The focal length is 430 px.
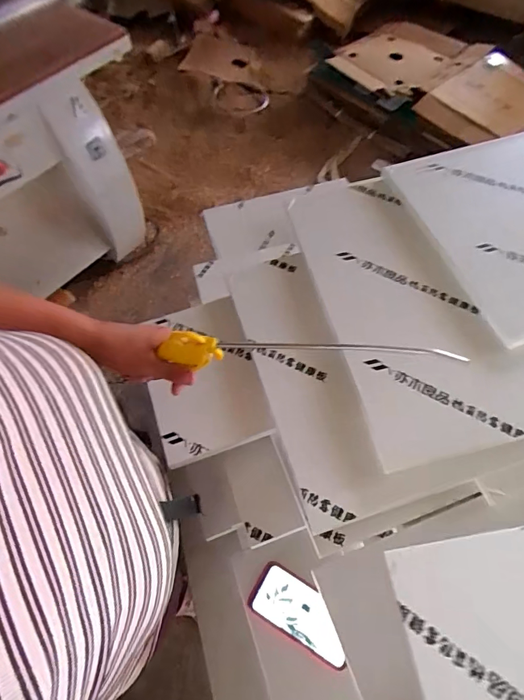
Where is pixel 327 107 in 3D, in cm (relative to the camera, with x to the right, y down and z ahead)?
(34.0, -126.4, 226.7)

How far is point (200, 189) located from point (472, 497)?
188.7 cm

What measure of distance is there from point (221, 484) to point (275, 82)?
238.2cm

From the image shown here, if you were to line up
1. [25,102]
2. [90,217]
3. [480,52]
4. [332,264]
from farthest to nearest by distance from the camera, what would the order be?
[480,52], [90,217], [25,102], [332,264]

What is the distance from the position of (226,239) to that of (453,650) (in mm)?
1199

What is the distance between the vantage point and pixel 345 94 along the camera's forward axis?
7.046 ft

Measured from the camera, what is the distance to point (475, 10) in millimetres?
2172

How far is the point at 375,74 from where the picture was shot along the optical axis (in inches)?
89.36

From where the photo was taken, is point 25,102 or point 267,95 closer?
point 25,102

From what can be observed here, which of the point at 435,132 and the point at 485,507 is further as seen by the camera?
the point at 435,132

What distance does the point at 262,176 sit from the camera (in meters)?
2.138

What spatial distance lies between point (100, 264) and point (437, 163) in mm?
1480

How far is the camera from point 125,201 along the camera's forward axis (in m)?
1.719

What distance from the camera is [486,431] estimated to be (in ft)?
1.863

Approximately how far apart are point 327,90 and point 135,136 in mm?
1092

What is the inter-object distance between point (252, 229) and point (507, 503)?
3.337 feet

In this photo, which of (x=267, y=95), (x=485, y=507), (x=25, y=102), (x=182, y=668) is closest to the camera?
(x=485, y=507)

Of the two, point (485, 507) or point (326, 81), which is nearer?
point (485, 507)

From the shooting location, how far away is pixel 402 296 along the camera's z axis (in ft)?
2.265

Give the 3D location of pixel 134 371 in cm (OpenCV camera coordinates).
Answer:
(-14.6, 2.5, 49.8)

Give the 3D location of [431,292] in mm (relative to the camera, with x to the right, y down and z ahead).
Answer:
(264, -90, 675)

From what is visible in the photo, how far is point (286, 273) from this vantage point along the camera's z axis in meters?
0.734

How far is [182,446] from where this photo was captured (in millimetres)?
607
